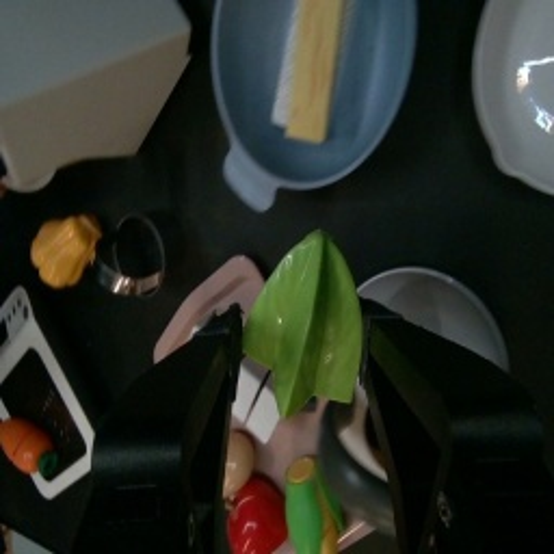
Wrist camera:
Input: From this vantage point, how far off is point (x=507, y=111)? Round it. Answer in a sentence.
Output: The scene depth at point (x=507, y=111) is 20 cm.
